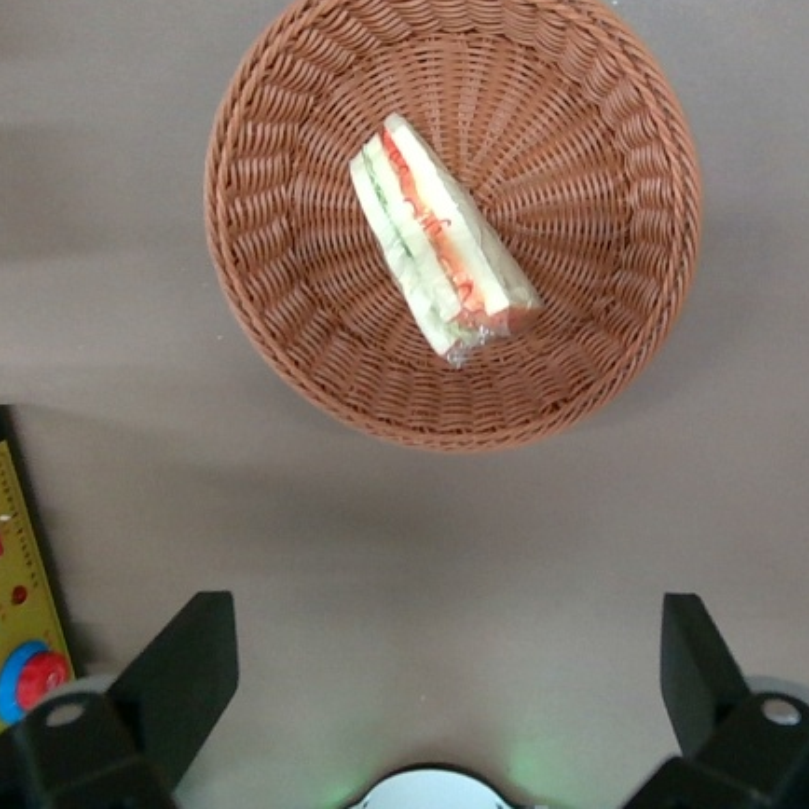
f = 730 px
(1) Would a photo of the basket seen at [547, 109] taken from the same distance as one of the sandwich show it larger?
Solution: yes
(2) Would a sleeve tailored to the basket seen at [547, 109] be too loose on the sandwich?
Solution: yes
